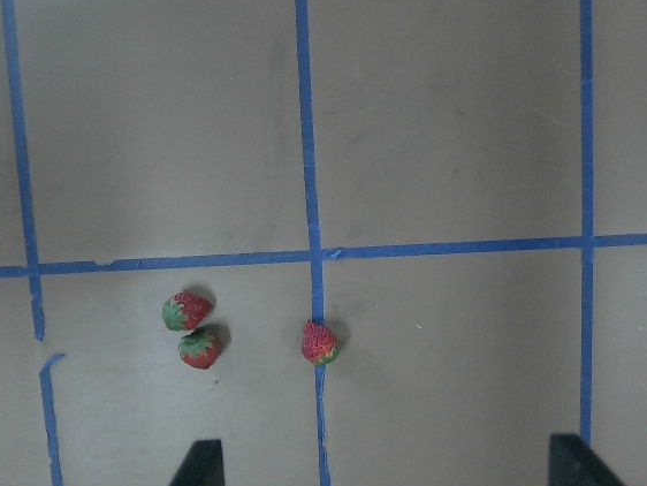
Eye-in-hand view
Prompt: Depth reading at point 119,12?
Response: 45.0cm

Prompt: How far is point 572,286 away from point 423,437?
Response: 18.9cm

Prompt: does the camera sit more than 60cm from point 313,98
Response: no

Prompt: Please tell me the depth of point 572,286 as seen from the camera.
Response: 46.1cm

